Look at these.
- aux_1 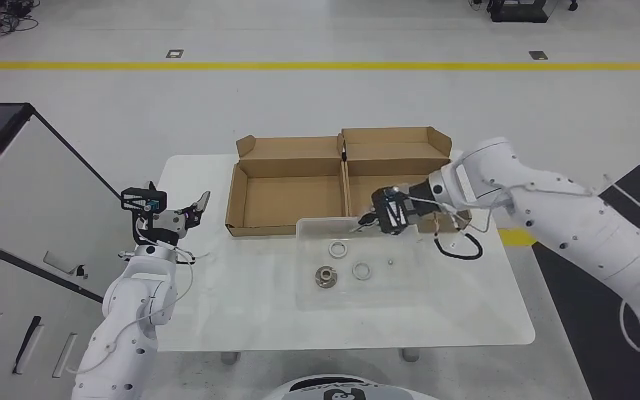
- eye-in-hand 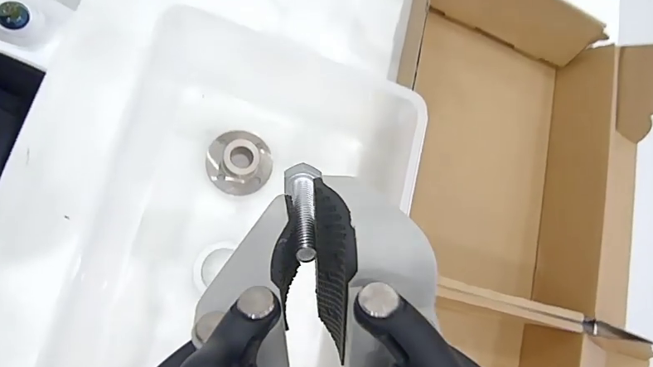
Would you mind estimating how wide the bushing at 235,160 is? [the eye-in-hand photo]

~5.5 cm.

